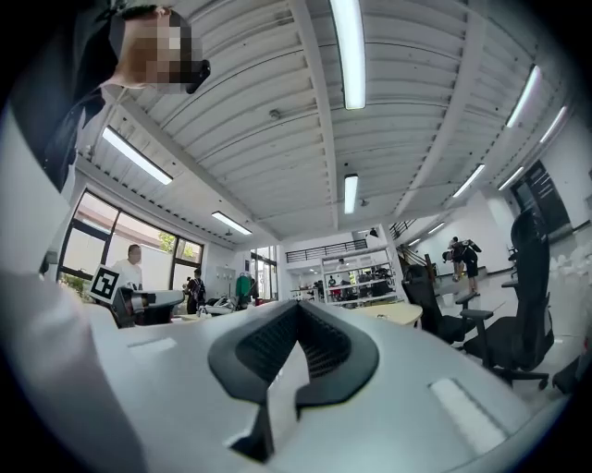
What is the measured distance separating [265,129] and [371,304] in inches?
154.61

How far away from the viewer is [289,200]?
9.640 feet

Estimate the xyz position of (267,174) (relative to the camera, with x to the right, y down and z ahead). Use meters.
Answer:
(-0.538, -0.956, 2.160)

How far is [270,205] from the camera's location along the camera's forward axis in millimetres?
3010

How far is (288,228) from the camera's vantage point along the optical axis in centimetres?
421.2

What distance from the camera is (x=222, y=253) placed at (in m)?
4.402

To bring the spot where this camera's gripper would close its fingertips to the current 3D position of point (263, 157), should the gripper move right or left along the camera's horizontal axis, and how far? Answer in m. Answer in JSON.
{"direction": "left", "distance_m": 0.535}

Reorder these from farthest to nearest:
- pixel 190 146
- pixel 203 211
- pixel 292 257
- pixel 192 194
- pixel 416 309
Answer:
1. pixel 292 257
2. pixel 203 211
3. pixel 192 194
4. pixel 190 146
5. pixel 416 309

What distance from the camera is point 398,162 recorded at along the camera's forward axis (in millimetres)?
2045

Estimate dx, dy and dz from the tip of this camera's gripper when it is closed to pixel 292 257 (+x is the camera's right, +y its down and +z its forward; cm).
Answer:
(-42.8, 135.2, 759.8)

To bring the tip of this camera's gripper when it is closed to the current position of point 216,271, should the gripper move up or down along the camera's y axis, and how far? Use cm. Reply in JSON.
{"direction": "down", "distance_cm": 103.5}

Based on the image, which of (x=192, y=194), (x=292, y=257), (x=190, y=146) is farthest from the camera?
(x=292, y=257)

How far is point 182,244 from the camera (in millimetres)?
3236

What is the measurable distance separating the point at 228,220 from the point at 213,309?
1.722m

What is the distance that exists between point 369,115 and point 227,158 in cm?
200.7

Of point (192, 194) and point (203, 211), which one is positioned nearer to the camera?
point (192, 194)

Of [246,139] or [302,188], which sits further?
[302,188]

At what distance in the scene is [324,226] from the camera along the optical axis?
4355 mm

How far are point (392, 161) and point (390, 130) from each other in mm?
658

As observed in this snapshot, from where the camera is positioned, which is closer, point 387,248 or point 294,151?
point 294,151

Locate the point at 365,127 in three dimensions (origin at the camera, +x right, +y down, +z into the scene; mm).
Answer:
(868, -1391, 1501)

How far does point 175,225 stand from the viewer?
2855mm

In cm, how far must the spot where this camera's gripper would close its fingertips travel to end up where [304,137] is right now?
199.6

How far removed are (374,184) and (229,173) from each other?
2.734 m

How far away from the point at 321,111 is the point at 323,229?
3.482 meters

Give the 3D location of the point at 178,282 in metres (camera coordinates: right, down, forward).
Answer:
(-3.231, 1.333, 2.898)

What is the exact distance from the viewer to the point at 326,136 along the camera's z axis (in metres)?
1.459
